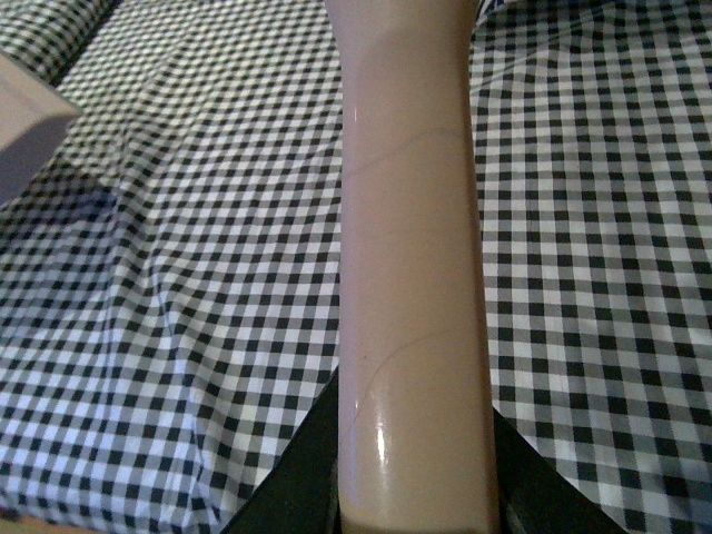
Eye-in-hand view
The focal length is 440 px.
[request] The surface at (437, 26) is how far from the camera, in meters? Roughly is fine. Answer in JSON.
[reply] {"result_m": 0.08}
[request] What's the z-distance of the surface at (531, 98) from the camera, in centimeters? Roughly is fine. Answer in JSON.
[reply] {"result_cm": 43}
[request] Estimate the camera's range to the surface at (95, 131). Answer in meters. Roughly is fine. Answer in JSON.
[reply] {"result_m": 0.59}
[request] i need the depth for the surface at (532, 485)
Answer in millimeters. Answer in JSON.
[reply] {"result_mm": 72}
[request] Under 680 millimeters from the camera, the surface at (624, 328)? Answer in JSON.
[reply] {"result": true}
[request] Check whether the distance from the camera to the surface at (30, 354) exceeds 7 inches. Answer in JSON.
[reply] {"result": true}
